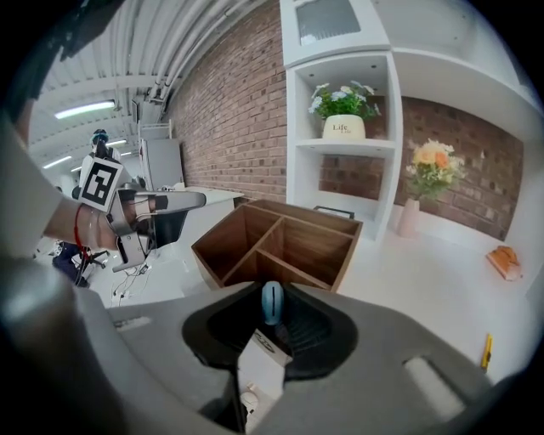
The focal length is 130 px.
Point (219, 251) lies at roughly 8.2 inches from the camera.
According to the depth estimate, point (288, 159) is 14.4 inches from the camera.
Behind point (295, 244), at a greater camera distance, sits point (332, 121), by 4.3 inches.
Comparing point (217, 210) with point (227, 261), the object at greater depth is point (217, 210).
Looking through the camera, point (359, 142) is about 9.3 inches away.
